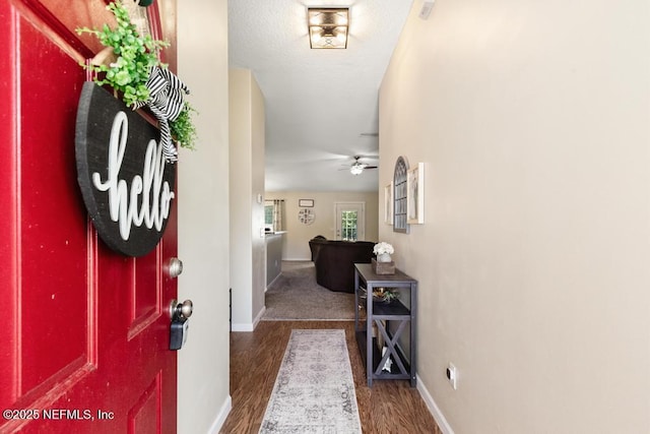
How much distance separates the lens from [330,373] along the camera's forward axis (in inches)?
91.9

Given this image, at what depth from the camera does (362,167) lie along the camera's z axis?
616 centimetres

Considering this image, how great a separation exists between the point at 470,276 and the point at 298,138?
4366 millimetres

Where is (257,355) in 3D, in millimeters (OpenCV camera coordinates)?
(-592, 1210, 2686)

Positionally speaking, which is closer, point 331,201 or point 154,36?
point 154,36

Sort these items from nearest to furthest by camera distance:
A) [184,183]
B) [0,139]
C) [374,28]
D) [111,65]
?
1. [0,139]
2. [111,65]
3. [184,183]
4. [374,28]

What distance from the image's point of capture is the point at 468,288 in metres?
1.43

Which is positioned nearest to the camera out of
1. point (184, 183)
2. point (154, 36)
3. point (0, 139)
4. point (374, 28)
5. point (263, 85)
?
point (0, 139)

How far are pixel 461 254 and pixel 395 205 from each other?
1.33 meters

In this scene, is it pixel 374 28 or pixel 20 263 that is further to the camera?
pixel 374 28

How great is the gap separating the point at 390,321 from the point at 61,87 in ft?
9.24

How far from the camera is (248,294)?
3.29 m

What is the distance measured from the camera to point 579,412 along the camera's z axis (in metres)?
0.83

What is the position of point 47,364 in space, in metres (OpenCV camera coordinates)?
(-0.43, 0.23, 0.47)

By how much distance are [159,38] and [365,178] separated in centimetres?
779

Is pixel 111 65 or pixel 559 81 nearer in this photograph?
pixel 111 65

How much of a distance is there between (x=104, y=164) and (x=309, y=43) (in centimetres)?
254

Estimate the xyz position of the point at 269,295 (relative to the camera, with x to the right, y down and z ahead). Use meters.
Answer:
(-0.88, 1.24, 4.85)

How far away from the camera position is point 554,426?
35.9 inches

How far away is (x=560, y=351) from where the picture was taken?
89 centimetres

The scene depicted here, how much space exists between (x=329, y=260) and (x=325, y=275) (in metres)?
0.29

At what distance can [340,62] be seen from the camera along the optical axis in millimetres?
2971

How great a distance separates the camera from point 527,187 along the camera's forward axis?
40.6 inches
